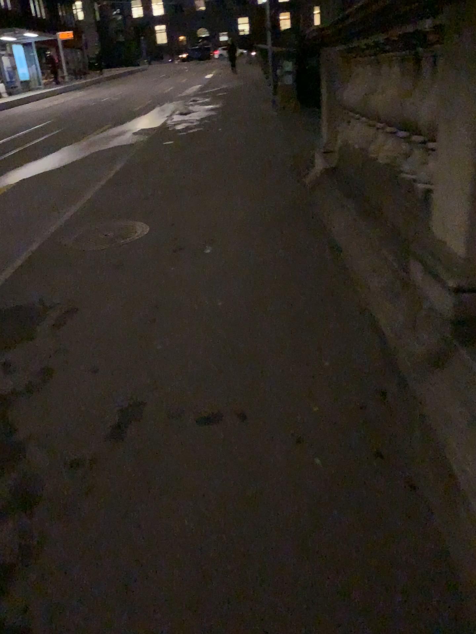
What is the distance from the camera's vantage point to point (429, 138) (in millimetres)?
2240

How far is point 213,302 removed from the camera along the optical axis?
3104 mm

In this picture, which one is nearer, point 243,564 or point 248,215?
point 243,564

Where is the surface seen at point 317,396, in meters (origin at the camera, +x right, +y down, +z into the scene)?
(0.33, 0.35, 2.15)

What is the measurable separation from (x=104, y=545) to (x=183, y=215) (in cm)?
353

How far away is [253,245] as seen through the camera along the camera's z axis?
12.7 feet

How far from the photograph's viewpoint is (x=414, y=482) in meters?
1.69

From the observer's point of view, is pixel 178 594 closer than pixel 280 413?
Yes

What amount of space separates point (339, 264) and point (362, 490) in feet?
5.91

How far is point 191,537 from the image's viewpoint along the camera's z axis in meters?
1.61

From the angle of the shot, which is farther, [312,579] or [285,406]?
[285,406]

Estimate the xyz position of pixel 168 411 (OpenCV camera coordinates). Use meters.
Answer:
(-0.28, 0.42, 2.18)

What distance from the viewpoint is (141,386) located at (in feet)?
7.80

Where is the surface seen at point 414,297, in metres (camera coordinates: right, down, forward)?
(0.65, -0.05, 1.93)

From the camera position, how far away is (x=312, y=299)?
9.73ft

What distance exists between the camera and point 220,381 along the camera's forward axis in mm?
2346

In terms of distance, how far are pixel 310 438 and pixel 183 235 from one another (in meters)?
2.66

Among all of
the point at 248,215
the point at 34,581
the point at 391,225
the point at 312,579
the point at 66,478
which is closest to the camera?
the point at 312,579

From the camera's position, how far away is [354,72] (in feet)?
12.4

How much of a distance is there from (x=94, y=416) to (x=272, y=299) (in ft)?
4.15

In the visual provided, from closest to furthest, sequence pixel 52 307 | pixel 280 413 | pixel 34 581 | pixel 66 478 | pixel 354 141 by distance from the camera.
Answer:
pixel 34 581, pixel 66 478, pixel 280 413, pixel 52 307, pixel 354 141

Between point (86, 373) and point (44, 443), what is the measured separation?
48cm

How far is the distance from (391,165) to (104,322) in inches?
70.2
